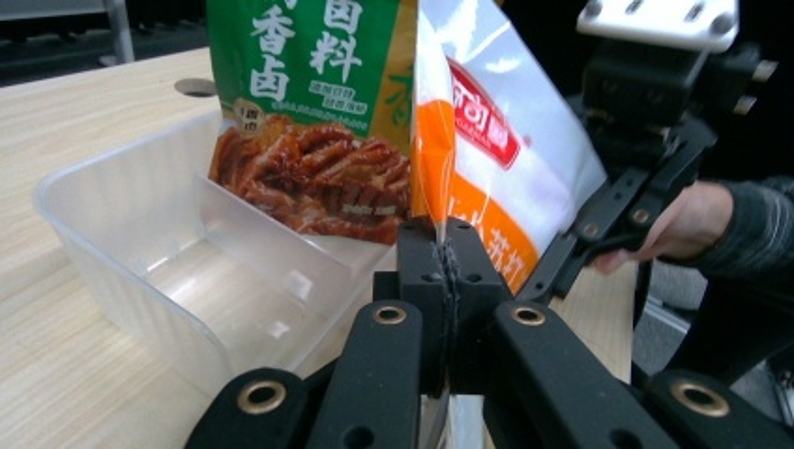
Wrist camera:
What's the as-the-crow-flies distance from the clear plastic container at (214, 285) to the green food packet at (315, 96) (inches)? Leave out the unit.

6

